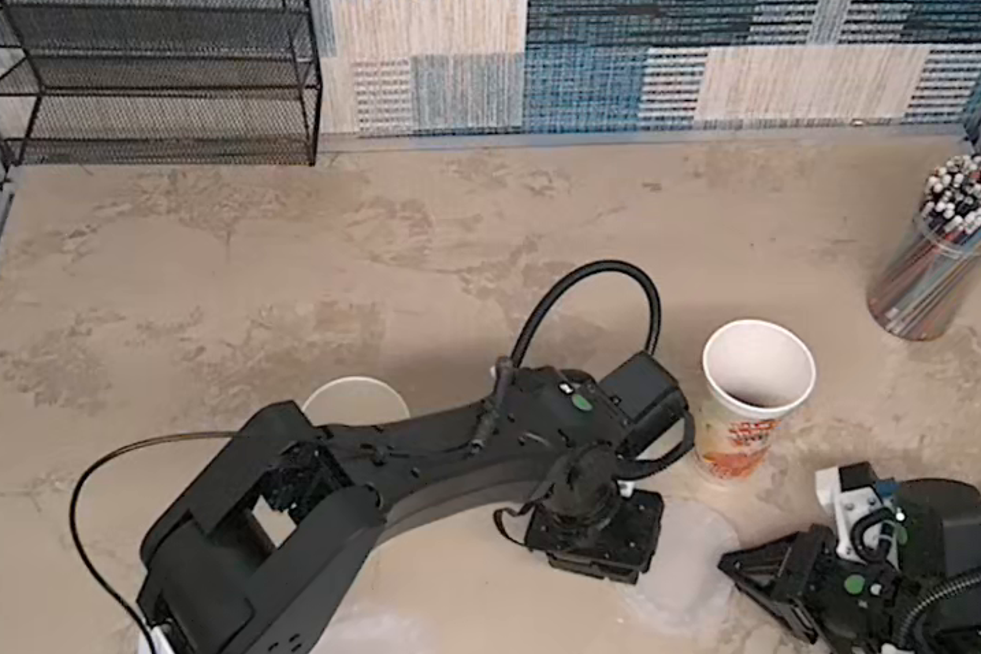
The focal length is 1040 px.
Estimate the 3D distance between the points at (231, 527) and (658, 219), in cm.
73.7
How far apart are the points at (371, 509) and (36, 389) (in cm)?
62.9
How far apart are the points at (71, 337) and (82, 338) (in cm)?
1.2
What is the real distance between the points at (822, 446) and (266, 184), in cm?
65.6
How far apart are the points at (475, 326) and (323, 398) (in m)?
0.276
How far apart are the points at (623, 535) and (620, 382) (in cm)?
13.7
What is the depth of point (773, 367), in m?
0.851
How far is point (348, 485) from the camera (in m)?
0.538
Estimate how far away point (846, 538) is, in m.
0.812
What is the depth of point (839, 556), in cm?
81.3
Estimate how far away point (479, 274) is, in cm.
111.2
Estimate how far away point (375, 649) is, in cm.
86.4
